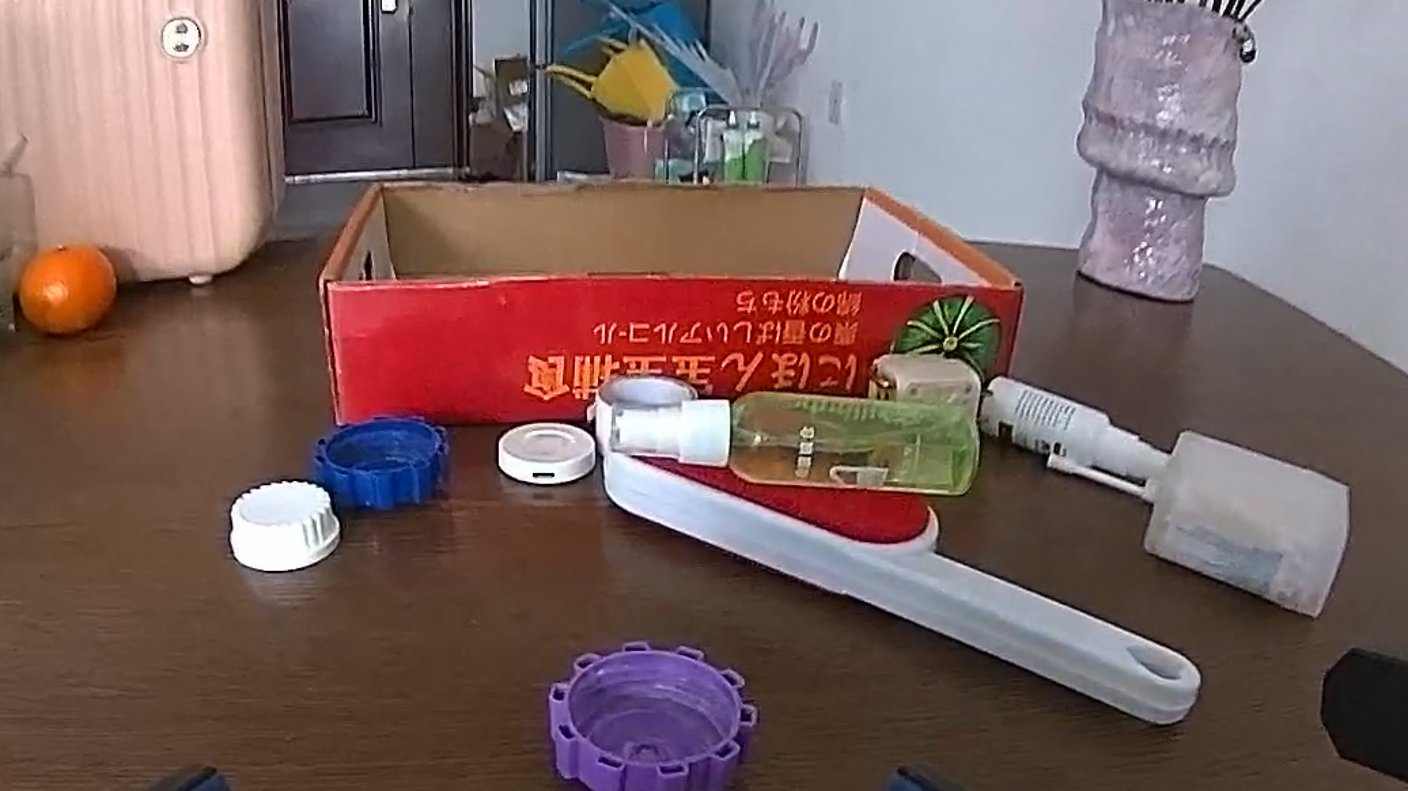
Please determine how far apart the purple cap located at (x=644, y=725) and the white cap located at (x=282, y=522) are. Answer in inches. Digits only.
6.3
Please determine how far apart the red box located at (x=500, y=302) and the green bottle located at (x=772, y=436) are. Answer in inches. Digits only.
6.0
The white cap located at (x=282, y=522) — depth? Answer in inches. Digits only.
14.3
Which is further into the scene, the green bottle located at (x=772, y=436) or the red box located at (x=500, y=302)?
red box
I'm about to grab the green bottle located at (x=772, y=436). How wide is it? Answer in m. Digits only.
0.031
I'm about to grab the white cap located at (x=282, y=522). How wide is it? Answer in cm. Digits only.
4.0
